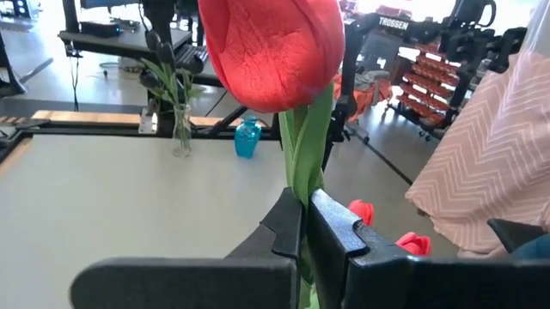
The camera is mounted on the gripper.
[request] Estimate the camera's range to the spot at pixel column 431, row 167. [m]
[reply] It's roughly 2.181 metres from the lens.
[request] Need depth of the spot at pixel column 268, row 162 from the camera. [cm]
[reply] I'd estimate 84.5 centimetres.
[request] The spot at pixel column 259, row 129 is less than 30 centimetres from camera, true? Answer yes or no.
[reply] no
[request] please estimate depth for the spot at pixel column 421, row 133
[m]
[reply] I'd estimate 3.696 metres.
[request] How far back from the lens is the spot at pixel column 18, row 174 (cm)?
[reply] Close to 61.0 centimetres.
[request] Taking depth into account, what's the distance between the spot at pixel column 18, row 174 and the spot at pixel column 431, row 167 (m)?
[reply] They're about 2.382 metres apart.
